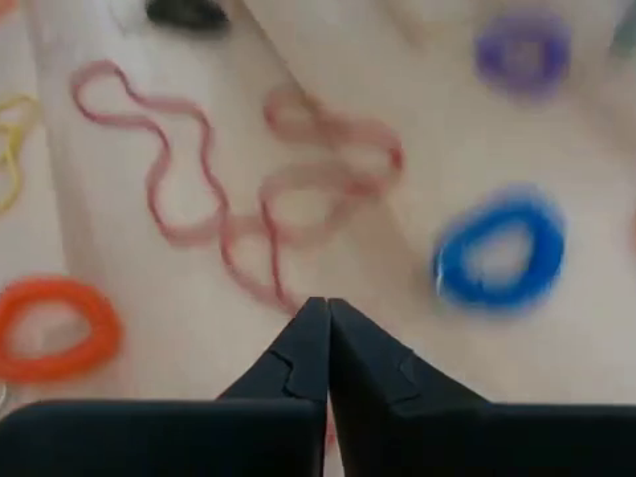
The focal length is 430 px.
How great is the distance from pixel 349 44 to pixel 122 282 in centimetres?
18.4

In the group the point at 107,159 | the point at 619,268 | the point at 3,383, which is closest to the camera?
the point at 3,383

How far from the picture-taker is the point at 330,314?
0.093 meters

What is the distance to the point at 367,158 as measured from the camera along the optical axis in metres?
0.211

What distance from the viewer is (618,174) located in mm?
203

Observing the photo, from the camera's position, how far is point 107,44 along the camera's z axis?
0.862 ft

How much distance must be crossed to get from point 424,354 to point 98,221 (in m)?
0.156

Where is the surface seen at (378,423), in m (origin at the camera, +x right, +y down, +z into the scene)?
(0.009, 0.027, 0.063)

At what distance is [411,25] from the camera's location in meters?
0.260

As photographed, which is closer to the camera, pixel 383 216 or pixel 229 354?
pixel 229 354

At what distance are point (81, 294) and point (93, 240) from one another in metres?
0.031

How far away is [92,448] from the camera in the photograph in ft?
0.109

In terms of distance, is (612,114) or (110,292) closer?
(110,292)

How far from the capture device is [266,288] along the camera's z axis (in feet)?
0.585

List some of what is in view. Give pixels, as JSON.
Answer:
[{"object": "red band", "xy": [223, 223]}]

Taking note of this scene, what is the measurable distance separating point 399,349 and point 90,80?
0.253 meters

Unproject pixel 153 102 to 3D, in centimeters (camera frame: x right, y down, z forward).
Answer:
(-9.3, -7.6, 23.5)

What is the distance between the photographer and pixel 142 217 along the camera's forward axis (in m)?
0.197
